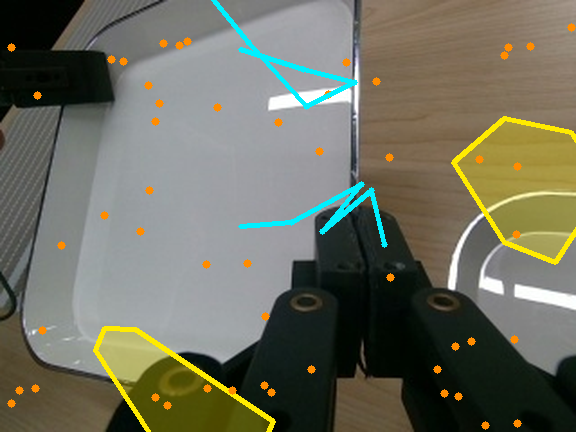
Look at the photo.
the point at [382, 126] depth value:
210 mm
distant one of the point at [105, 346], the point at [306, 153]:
the point at [105, 346]
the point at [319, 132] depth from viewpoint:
140 mm
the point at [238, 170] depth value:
162 mm
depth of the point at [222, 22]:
174 mm
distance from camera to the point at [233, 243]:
154 mm
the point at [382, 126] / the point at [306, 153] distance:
86 mm
